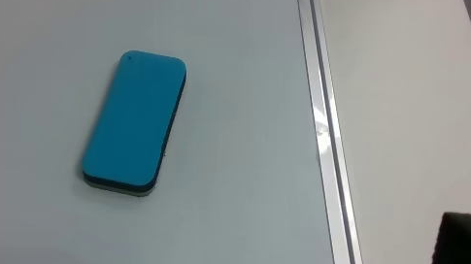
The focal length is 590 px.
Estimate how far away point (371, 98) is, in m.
0.46
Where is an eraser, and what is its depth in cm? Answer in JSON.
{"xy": [134, 123], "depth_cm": 40.5}
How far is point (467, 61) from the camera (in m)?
0.48
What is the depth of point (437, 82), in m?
0.47
